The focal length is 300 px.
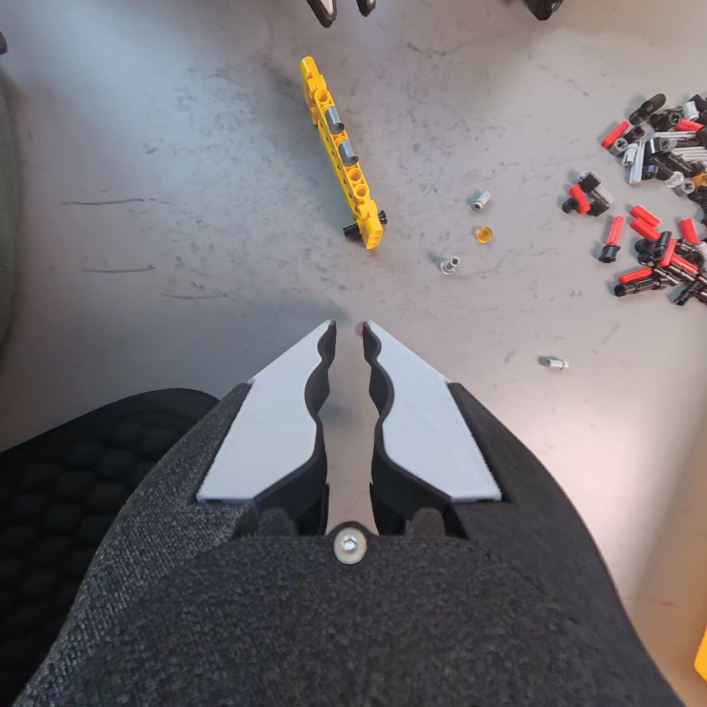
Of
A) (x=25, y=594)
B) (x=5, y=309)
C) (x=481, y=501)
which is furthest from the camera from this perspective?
(x=5, y=309)

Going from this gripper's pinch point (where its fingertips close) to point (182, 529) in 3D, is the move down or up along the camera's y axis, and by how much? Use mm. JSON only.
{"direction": "down", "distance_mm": 48}

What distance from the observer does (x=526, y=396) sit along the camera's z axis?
16.7cm

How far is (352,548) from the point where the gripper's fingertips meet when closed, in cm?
11.1

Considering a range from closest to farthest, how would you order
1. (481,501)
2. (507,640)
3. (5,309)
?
(507,640) → (481,501) → (5,309)

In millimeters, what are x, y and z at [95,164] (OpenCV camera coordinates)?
(-138, -101, 159)

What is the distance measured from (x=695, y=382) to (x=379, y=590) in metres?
0.230

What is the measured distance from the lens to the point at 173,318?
6.31 inches

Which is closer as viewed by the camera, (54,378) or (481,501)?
(481,501)

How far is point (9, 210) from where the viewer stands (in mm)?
157

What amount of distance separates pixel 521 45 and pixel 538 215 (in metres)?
0.096

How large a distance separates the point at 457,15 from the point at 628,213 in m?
0.147

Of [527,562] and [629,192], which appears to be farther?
[629,192]

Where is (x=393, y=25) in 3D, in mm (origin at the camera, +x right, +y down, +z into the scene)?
(22, -183, 165)

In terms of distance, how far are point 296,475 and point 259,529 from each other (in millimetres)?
13

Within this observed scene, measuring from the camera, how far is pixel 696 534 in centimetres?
17.0

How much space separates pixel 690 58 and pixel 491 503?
11.09 inches

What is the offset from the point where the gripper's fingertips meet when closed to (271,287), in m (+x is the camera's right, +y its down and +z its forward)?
(-0.045, -0.022, 0.010)

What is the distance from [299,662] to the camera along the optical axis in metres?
0.040

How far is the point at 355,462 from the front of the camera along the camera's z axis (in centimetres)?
16.4

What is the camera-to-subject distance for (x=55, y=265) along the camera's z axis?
158 millimetres

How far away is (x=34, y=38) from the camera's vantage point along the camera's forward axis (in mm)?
157

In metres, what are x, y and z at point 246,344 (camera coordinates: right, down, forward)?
(-0.059, -0.005, 0.162)

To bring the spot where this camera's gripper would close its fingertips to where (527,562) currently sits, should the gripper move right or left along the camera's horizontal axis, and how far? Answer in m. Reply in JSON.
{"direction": "right", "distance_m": 0.031}

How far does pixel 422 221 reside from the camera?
0.166 metres

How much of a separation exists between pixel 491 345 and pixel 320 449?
130 mm

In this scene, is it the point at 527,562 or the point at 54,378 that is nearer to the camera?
the point at 527,562
